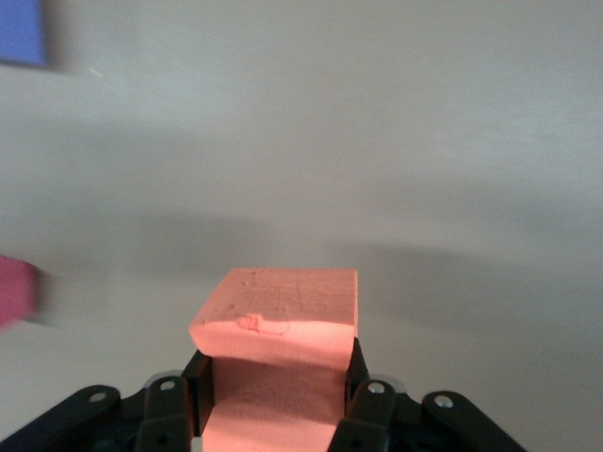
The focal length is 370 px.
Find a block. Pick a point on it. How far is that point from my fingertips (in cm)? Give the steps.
Where the fingertips would meet: pixel (281, 368), depth ≈ 16.4 cm
Block: pixel (277, 329), depth ≈ 13.3 cm
Forward = object depth − fingertip depth = 13.3 − 16.4 = -3.1 cm
Right of the fingertips ≈ 0.1 cm
Down from the fingertips ≈ -2.6 cm
Total distance = √(forward² + right² + down²) = √((-3.1)² + 0.1² + (-2.6)²) = 4.0 cm
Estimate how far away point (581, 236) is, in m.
0.312
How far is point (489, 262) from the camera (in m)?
0.324
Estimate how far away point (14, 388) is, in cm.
40.9
